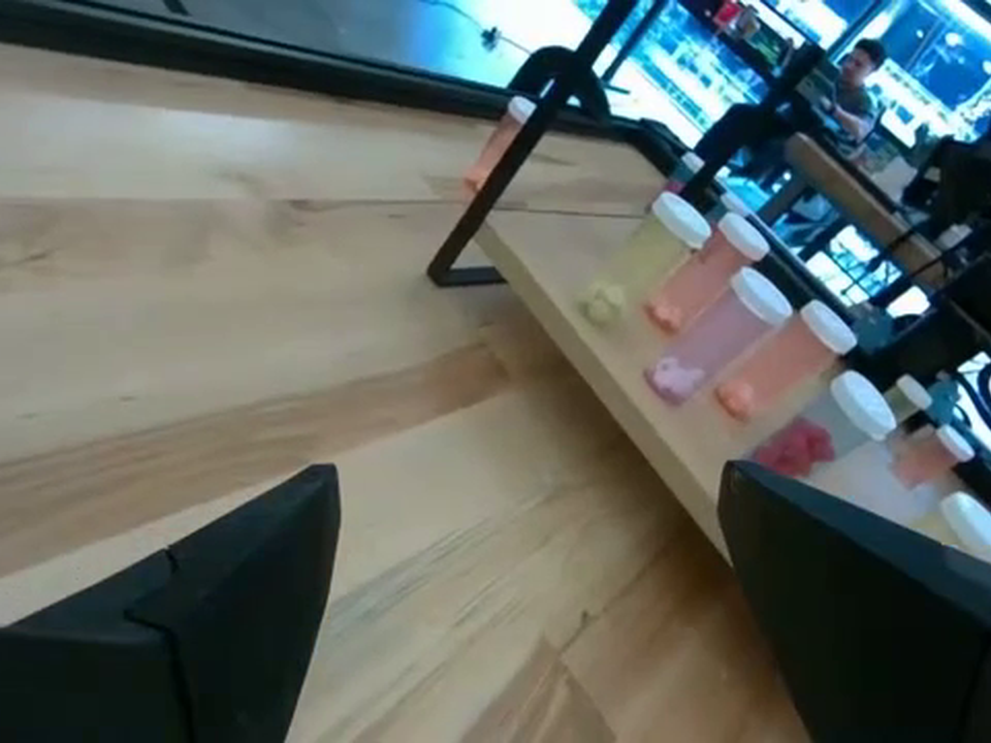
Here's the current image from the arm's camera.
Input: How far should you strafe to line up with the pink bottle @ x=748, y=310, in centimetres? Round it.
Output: 10 right
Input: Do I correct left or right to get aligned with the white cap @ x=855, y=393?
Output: right
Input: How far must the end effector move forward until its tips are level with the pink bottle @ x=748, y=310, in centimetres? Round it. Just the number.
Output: 16
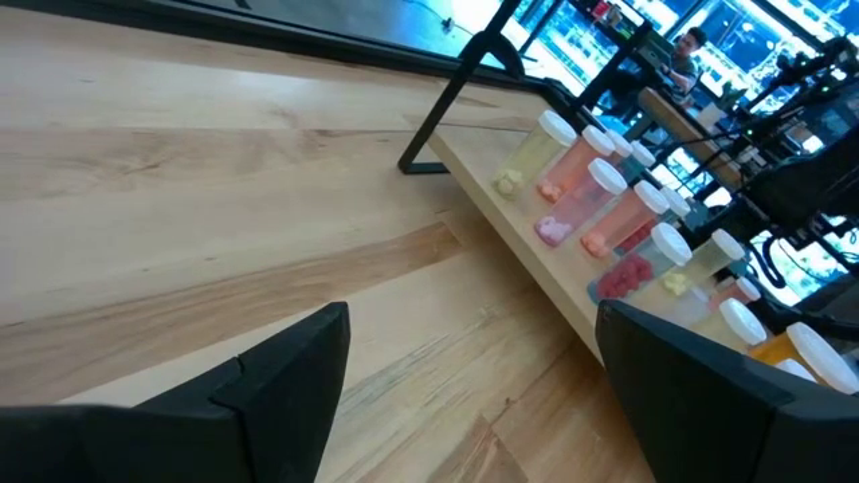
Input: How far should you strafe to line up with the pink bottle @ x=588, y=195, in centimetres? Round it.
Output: 9 right
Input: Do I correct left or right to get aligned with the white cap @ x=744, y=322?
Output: right
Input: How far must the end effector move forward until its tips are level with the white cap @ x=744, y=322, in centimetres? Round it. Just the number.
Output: 11
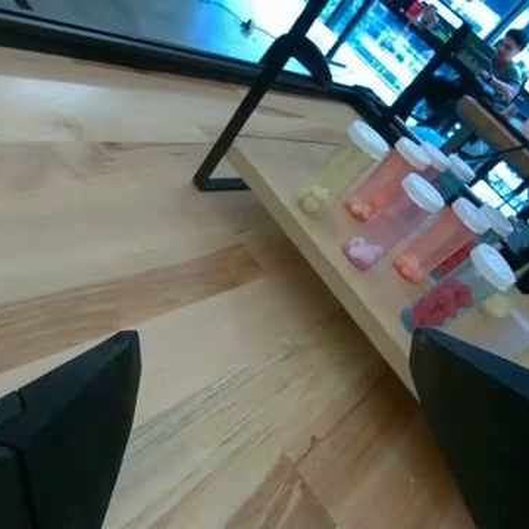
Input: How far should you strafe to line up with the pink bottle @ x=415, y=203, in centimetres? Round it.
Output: 9 right
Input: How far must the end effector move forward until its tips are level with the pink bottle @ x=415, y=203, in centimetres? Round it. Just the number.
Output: 17
